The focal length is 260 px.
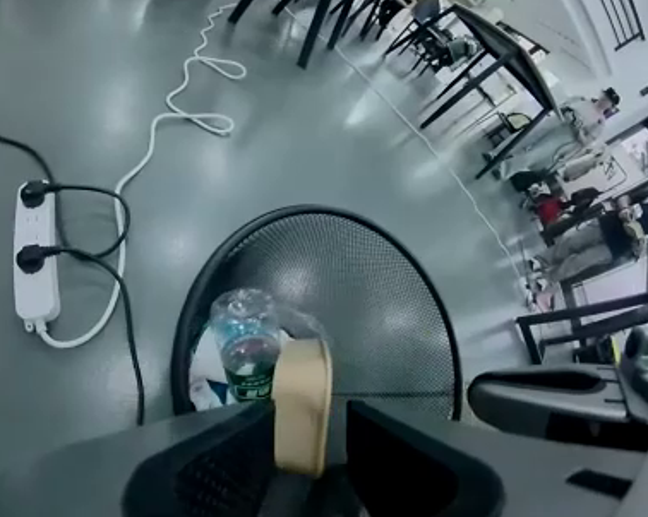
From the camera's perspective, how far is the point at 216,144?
50.0 centimetres

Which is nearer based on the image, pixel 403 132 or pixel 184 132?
pixel 184 132

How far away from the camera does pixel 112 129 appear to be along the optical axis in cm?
37.3

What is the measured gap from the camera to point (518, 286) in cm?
139.4

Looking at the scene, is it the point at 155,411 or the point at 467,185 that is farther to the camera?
the point at 467,185

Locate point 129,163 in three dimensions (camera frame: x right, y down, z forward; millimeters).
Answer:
(-334, -172, 373)

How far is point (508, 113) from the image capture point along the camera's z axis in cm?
339.7

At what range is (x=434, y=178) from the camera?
3.808ft

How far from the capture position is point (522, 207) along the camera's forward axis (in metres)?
2.88

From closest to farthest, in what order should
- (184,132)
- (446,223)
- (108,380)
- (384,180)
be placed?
(108,380) → (184,132) → (384,180) → (446,223)

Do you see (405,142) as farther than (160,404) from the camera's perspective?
Yes

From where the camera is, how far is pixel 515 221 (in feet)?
6.95

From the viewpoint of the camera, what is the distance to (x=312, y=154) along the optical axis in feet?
2.20

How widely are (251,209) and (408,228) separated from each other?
527mm

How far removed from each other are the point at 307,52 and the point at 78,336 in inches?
42.33

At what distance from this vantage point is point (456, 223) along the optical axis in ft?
3.64

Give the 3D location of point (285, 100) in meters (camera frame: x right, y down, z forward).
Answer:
(-0.110, -0.476, 0.712)

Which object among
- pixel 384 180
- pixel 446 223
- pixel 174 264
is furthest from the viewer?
pixel 446 223

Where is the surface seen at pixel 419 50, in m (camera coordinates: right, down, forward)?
(1.228, -2.675, 2.774)

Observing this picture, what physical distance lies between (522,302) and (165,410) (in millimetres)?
1761

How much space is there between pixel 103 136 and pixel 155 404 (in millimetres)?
464

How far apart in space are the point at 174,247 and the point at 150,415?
24.7cm

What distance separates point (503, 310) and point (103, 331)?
1.43 metres
